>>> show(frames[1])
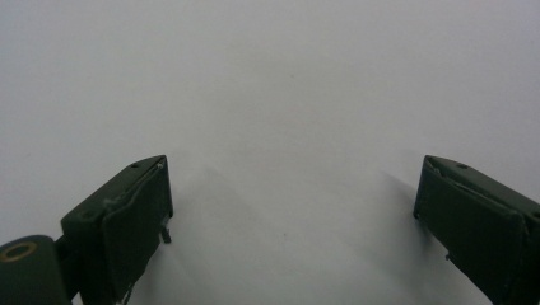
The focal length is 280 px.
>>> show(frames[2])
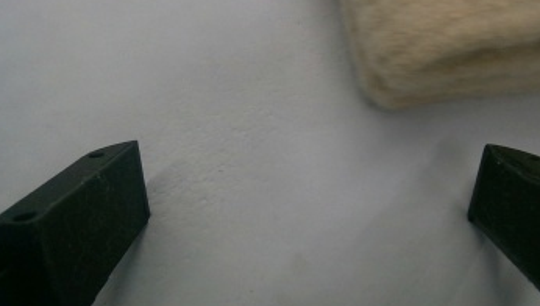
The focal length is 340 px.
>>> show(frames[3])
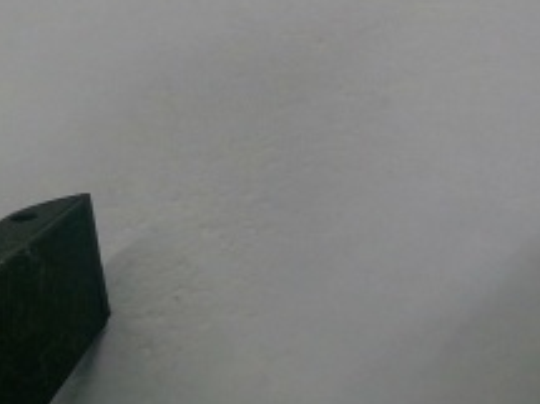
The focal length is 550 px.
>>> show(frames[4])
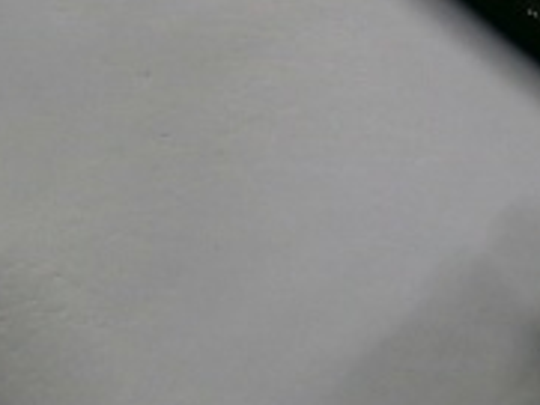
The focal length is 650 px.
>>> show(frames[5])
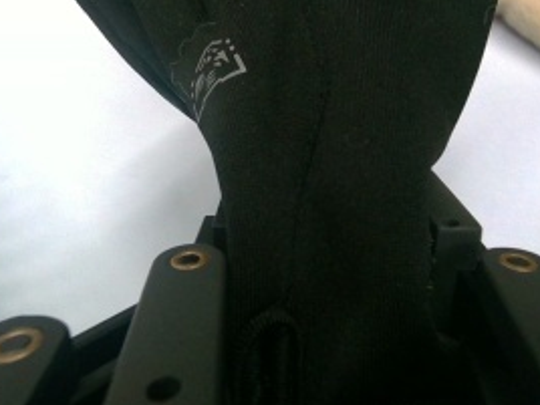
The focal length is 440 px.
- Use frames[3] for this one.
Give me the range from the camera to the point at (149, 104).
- 118 millimetres
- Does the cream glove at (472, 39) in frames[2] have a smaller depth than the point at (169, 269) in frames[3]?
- Yep
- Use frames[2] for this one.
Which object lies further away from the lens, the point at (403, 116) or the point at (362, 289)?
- The point at (403, 116)
